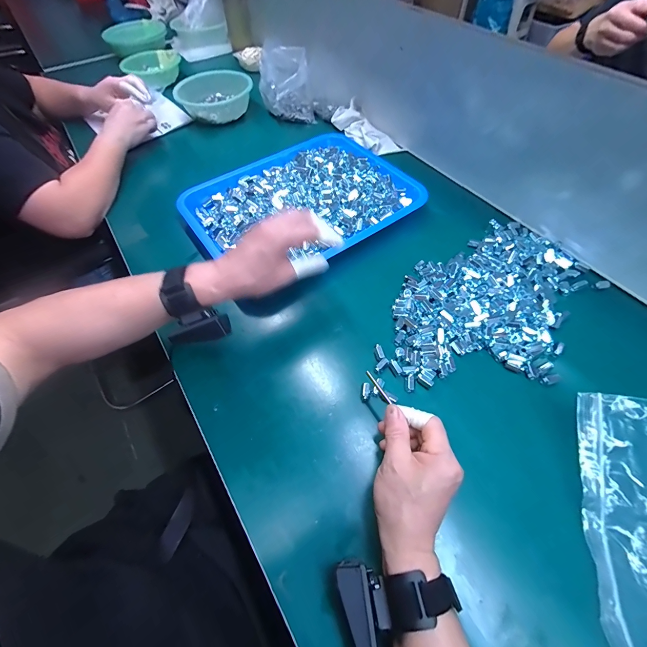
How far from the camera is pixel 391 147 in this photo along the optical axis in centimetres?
70.1

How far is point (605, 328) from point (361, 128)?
1.959ft

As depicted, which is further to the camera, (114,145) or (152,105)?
(152,105)

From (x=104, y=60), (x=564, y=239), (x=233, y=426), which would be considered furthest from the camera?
(x=104, y=60)

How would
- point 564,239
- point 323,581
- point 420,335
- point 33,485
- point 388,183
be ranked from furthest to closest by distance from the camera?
1. point 33,485
2. point 388,183
3. point 564,239
4. point 420,335
5. point 323,581

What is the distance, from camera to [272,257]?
0.357 meters

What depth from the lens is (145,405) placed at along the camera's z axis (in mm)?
1148

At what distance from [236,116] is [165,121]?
0.185m

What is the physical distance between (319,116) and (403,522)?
0.863m

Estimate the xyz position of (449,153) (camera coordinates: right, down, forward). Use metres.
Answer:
(0.249, -0.336, 0.625)

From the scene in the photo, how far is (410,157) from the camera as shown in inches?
26.84

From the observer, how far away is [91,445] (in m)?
1.025

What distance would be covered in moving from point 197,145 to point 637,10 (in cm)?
94.4

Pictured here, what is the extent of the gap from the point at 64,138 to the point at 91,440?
0.875 metres

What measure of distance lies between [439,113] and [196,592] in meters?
0.844

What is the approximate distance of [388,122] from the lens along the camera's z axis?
2.371ft

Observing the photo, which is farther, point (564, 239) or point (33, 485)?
point (33, 485)

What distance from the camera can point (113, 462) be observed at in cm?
102.2

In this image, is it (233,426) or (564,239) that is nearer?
(233,426)

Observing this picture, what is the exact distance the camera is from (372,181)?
59.5 centimetres

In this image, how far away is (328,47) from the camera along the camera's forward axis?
72.5 centimetres

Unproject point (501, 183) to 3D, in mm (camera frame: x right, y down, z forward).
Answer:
(324, -256, 579)

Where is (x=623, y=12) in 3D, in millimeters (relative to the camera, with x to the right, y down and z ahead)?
(568, -589, 601)
